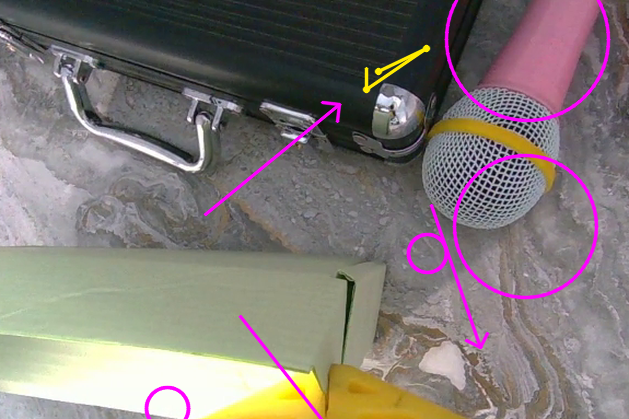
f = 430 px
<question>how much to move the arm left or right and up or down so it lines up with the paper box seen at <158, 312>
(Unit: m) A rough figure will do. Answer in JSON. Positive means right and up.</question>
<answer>{"right_m": -0.04, "up_m": 0.02}</answer>
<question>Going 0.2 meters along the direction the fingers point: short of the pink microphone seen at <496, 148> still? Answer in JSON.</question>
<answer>{"value": false}</answer>
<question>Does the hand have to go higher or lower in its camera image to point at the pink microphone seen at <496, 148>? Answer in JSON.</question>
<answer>{"value": "up"}</answer>
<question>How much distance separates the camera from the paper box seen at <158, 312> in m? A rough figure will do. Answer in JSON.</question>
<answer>{"value_m": 0.09}</answer>
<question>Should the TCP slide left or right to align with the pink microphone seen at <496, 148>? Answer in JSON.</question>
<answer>{"value": "right"}</answer>
